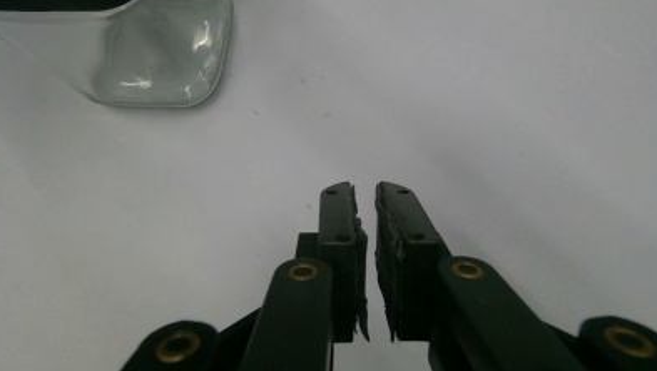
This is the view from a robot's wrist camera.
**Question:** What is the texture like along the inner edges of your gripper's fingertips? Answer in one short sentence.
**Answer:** The inner edges look rough, ragged and torn.

**Question:** For the spot at pixel (159, 54) and the spot at (388, 223), whose distance to the camera is larger?
**Answer:** The spot at pixel (159, 54).

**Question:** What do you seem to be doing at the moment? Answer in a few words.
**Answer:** Hovering over a pale surface

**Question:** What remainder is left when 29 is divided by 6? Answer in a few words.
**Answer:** A remainder of five

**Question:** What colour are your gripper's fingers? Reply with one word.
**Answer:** Black

**Question:** Quick one: the spot at (261, 52) or the spot at (101, 289), which is farther out from the camera?
**Answer:** The spot at (261, 52).

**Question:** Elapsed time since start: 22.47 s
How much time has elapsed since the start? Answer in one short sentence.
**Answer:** 22.47 seconds have elapsed since the start.

**Question:** Please tell me the depth of the spot at (442, 199) as seen from the camera.
**Answer:** 15.8 cm.

